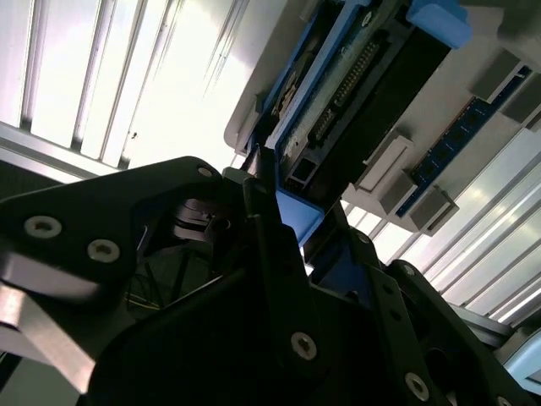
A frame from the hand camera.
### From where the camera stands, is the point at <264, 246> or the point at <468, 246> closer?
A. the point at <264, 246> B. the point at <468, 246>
A.

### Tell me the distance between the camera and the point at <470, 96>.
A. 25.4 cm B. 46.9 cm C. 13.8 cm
A.

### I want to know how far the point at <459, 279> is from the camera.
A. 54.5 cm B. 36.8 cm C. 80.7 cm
B.

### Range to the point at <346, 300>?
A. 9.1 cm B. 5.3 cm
A.

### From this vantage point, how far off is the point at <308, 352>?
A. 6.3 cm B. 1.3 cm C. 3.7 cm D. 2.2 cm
A.

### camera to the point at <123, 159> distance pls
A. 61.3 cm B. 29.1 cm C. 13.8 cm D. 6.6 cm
B.

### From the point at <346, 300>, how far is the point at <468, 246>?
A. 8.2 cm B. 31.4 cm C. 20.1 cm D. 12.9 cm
B.

